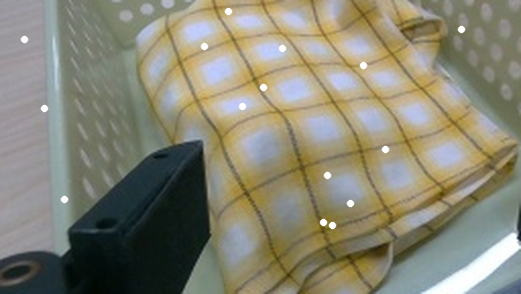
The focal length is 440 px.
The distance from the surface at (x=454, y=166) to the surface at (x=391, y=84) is 6.2 centimetres.
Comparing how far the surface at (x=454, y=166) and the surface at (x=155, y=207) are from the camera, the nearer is the surface at (x=155, y=207).
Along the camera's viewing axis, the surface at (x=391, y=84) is 23.7 centimetres out.
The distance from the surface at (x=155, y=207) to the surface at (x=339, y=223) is 12.6 centimetres.
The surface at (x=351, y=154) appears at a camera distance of 19.6 centimetres.
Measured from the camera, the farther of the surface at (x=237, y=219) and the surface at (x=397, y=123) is the surface at (x=397, y=123).
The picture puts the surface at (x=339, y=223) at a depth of 19.1 centimetres.
